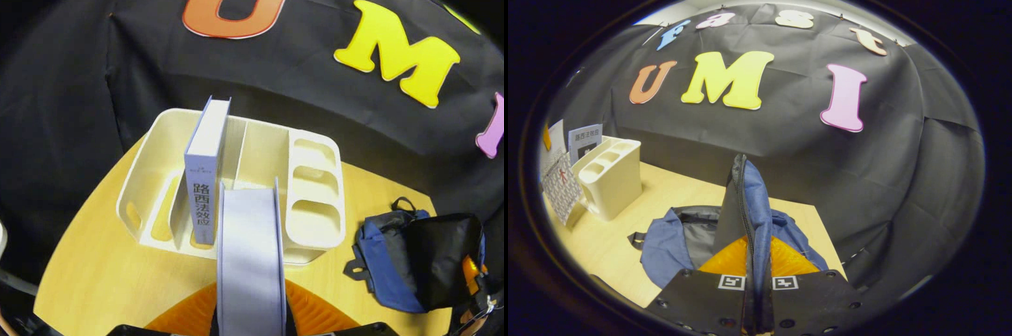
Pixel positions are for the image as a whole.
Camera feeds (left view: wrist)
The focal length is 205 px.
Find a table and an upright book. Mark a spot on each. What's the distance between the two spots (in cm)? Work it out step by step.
Table: at (115, 280), depth ≈ 28.7 cm
Upright book: at (208, 175), depth ≈ 22.0 cm
Offset across the image ≈ 28.2 cm
Depth offset = 28.7 - 22.0 = 6.7 cm
Distance = √(offset across the image² + depth offset²) = √(28.2² + 6.7²) = 29.0 cm
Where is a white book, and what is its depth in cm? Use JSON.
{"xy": [251, 285], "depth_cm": 10.7}
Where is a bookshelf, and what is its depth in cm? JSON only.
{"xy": [148, 175], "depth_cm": 33.4}
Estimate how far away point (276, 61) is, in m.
0.425
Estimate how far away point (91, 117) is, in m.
0.522
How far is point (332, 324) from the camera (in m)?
0.077
